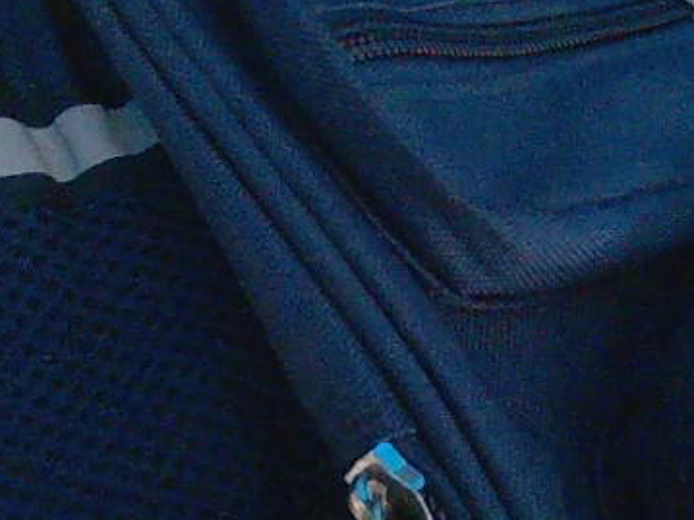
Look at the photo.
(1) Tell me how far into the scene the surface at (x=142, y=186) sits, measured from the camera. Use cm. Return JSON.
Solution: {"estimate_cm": 14.2}
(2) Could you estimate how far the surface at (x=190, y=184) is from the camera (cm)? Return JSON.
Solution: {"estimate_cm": 11.8}
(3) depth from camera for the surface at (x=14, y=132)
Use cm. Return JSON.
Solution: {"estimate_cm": 13.7}
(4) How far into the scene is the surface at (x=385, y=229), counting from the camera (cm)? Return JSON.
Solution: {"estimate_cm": 12.7}
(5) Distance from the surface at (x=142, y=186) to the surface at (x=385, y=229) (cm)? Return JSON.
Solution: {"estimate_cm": 4.8}
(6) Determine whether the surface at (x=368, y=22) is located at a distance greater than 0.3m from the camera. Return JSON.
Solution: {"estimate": false}
